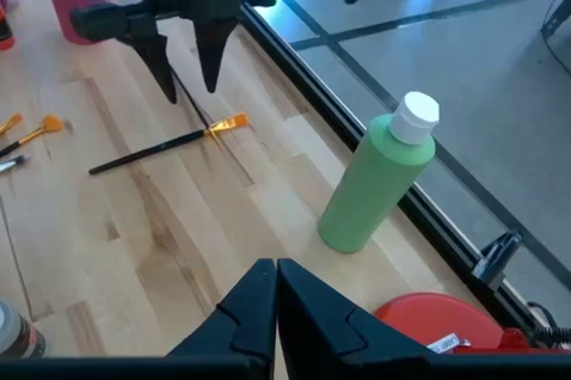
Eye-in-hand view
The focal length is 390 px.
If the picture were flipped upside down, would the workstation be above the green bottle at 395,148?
yes

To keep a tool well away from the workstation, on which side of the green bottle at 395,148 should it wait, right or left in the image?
right

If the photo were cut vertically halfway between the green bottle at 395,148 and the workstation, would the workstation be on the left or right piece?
left

